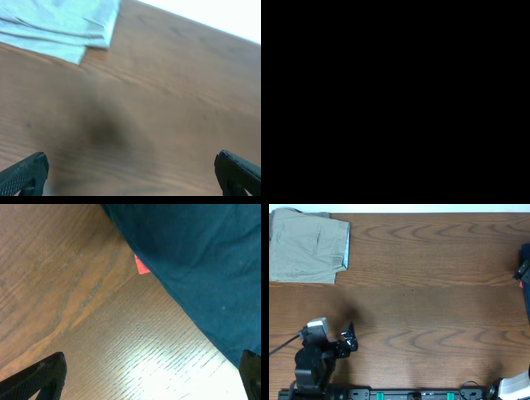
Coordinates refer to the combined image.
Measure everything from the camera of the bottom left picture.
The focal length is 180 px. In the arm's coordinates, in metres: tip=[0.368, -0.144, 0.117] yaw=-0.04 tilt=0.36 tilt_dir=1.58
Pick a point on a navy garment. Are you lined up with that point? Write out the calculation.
Navy garment: at (240, 269)
Spot straight below the gripper: (153, 322)
Offset right in the image ≈ 0.100 m
Offset up in the image ≈ 0.066 m
Image right, in the arm's axes = (cos(yaw), sin(yaw)) = (cos(-0.04), sin(-0.04)) = (0.999, -0.040)
Image up, in the arm's axes = (-sin(yaw), cos(yaw)) = (0.040, 0.999)
Move = offset right * image right + offset up * image up = 0.100 * (0.999, -0.040) + 0.066 * (0.040, 0.999) = (0.103, 0.062) m
Goal = tip + move = (0.368, -0.144) + (0.103, 0.062) = (0.471, -0.082) m
Length of the move = sqrt(0.103^2 + 0.062^2) = 0.120 m
Lined up (within 0.02 m)? 0.120 >= 0.02, so no
